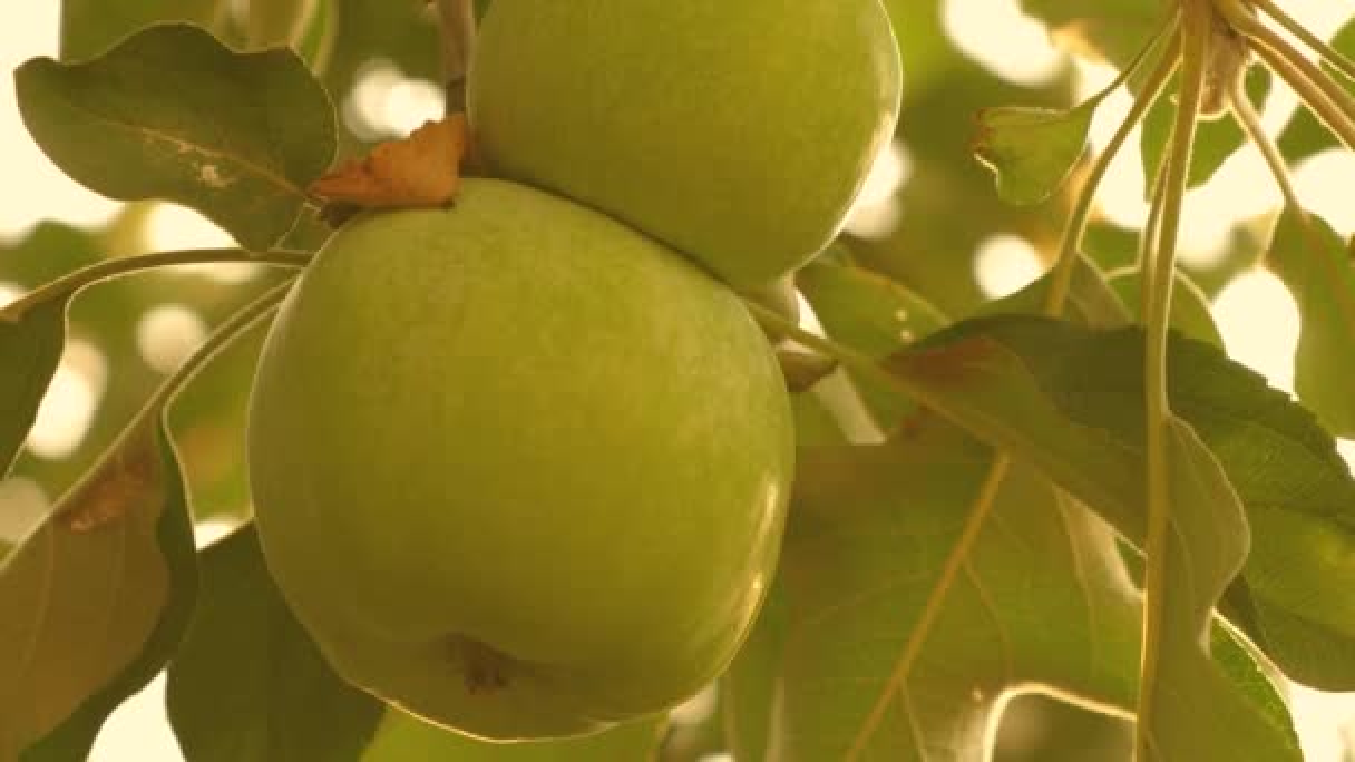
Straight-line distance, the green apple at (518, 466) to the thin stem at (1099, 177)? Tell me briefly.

Roughly 15.6 centimetres in a straight line.

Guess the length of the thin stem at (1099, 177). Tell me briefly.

5.1 centimetres, roughly.

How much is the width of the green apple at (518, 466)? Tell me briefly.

7.1 centimetres, roughly.

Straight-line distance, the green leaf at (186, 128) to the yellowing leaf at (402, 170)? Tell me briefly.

Straight line: 4.7 centimetres.

